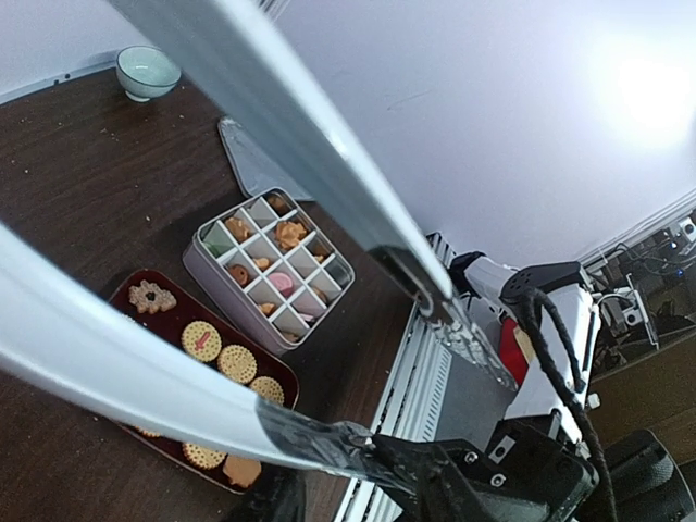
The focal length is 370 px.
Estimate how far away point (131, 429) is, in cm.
28.6
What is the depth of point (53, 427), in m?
0.24
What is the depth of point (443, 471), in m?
0.07
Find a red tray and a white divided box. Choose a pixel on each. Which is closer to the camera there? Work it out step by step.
Red tray: pixel (168, 325), depth: about 36.6 cm
White divided box: pixel (320, 272), depth: about 50.3 cm
Depths: 36.6 < 50.3
Closer to the camera: red tray
